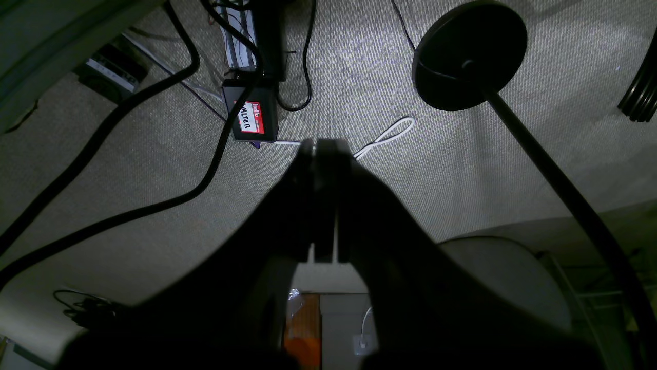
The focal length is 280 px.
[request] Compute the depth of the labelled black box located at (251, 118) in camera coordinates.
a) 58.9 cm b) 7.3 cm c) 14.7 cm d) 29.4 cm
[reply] a) 58.9 cm
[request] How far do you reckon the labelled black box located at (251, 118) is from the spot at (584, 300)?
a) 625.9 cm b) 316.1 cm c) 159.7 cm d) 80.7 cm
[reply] c) 159.7 cm
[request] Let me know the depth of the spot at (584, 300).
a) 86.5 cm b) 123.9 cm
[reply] b) 123.9 cm
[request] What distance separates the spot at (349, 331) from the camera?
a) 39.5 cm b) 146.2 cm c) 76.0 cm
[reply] b) 146.2 cm
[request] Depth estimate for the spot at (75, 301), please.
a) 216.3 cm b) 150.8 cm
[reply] b) 150.8 cm
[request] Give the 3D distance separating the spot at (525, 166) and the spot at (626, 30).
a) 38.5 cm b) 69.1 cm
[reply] a) 38.5 cm
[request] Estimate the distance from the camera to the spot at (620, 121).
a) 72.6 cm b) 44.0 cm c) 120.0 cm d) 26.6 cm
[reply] a) 72.6 cm
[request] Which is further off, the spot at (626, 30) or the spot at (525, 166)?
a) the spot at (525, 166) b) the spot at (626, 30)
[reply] a) the spot at (525, 166)
